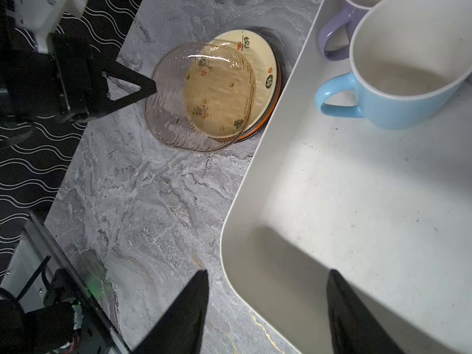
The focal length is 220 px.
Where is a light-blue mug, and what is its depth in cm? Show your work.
Pixel: (403, 105)
Edges: (355, 28), (456, 91)
Apparent size = sqrt((456 - 355)**2 + (91 - 28)**2) = 119 px
Physical size ~ 8.2 cm
Distance = focal length * physical size / apparent size = 220 * 8.2 / 119 = 15.2 cm
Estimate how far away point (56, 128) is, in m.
0.52
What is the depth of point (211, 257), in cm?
30.7
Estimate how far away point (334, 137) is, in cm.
26.5
